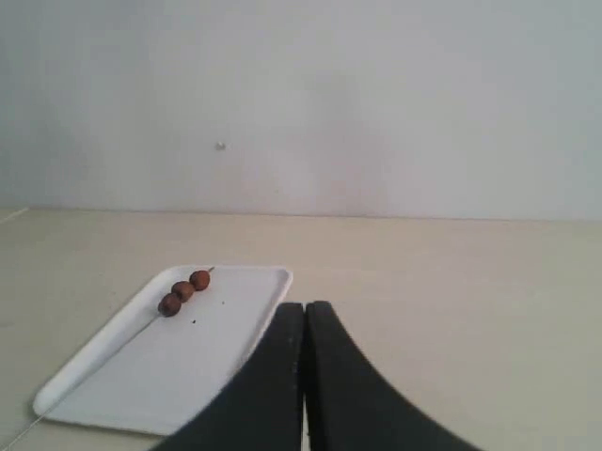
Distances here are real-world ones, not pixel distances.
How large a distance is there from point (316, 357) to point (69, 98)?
875 mm

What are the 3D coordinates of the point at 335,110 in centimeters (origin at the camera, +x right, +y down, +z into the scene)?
(5.2, -14.0, 67.2)

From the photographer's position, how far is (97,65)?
777mm

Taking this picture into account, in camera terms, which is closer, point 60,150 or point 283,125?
point 283,125

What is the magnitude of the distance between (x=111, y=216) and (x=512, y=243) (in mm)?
674

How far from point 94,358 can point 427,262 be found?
38.9 centimetres

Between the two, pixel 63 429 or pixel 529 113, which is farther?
pixel 529 113

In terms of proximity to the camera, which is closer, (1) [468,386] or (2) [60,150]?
(1) [468,386]

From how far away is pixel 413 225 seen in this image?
68.1cm

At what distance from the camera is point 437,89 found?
0.610 m

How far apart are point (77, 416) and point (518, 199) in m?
0.577

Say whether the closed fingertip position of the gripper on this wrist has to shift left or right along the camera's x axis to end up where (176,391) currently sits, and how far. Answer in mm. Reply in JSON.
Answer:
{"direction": "left", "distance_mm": 110}

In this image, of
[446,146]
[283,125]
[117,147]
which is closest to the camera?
[446,146]

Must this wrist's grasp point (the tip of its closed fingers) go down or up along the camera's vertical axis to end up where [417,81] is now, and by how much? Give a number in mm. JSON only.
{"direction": "up", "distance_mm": 199}

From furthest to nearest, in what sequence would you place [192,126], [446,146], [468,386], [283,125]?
[192,126], [283,125], [446,146], [468,386]

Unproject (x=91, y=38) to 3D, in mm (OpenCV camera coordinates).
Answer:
(-337, -272, 759)

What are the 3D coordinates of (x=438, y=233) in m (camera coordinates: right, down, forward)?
(0.194, 0.037, 0.647)

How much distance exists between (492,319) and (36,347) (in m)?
0.479

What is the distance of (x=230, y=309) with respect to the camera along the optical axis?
523 millimetres

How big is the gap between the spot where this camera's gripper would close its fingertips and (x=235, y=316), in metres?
0.407

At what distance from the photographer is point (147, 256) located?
2.240 feet

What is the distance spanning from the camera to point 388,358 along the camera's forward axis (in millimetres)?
428

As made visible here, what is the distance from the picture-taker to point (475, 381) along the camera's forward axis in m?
0.390

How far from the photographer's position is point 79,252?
0.728 meters

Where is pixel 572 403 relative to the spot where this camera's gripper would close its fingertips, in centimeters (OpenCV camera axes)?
(20.7, 11.7, 23.7)

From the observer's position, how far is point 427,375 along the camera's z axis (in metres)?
0.402

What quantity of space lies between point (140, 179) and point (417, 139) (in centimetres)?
50.6
